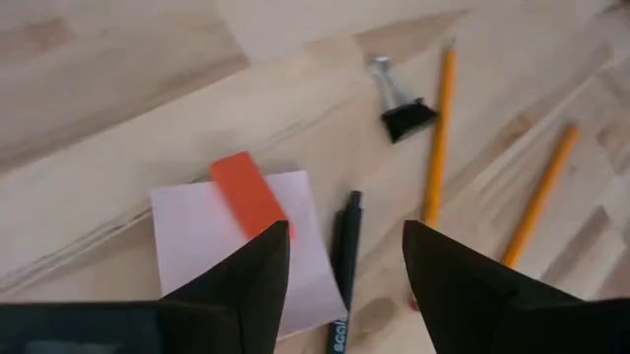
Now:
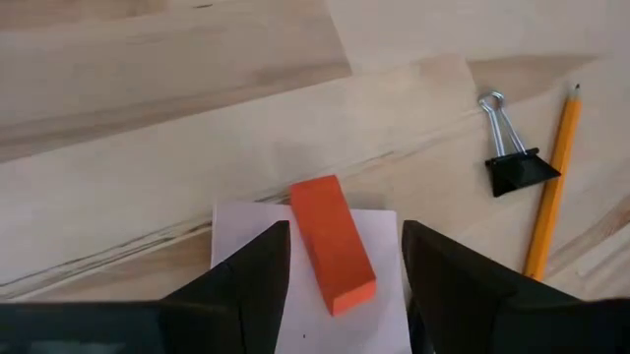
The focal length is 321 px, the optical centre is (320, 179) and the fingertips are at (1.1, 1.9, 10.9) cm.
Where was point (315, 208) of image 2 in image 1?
[233, 180]
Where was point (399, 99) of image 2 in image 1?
[296, 79]
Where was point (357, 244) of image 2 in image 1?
[271, 201]
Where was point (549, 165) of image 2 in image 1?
[434, 109]
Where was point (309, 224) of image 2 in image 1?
[231, 193]
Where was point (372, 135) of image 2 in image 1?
[277, 112]
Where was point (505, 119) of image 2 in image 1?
[393, 78]
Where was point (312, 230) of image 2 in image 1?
[234, 197]
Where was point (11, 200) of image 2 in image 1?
out of view
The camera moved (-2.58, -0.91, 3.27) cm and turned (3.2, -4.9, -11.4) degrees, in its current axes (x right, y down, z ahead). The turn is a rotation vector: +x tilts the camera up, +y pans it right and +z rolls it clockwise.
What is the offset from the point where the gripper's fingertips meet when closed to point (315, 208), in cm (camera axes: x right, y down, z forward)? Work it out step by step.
Match in image 1: (233, 180)
Lens distortion: small
Corrected for the turn = (233, 180) rotated by (-3.2, 4.9, 11.4) degrees = (261, 183)
Shift in x = 261 - 315 = -54 px
Pixels from centre = 261 - 320 = -59 px
Depth = (focal length · move right - pixels from centre · move ahead) / shift = (321 · (-2.58) - (-59) · 3.27) / (-54) = (-828.18 - (-192.93)) / (-54) = -635.25 / (-54) = 11.8 cm
Right of the camera = (x - centre x) · depth / focal length = (315 - 320) · 11.8 / 321 = -0.2 cm
Down from the camera = (y - centre y) · depth / focal length = (208 - 179) · 11.8 / 321 = 1.1 cm
From the fingertips = (right, down, depth) - fingertips = (-0.2, 1.1, 11.8) - (1.1, 1.9, 10.9) = (-1.3, -0.8, 0.9) cm
Between the fingers? maybe
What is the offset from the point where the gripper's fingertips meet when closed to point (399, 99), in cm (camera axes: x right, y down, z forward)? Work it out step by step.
Match in image 1: (296, 79)
Lens distortion: small
Corrected for the turn = (296, 79) rotated by (-3.2, 4.9, 11.4) degrees = (342, 98)
Shift in x = 342 - 399 = -57 px
Pixels from centre = 342 - 320 = 22 px
Depth = (focal length · move right - pixels from centre · move ahead) / shift = (321 · (-2.58) - 22 · 3.27) / (-57) = (-828.18 - 71.94) / (-57) = -900.12 / (-57) = 15.8 cm
Right of the camera = (x - centre x) · depth / focal length = (399 - 320) · 15.8 / 321 = 3.9 cm
Down from the camera = (y - centre y) · depth / focal length = (99 - 179) · 15.8 / 321 = -3.9 cm
From the fingertips = (right, down, depth) - fingertips = (3.9, -3.9, 15.8) - (1.1, 1.9, 10.9) = (2.8, -5.8, 4.9) cm
Between the fingers? no
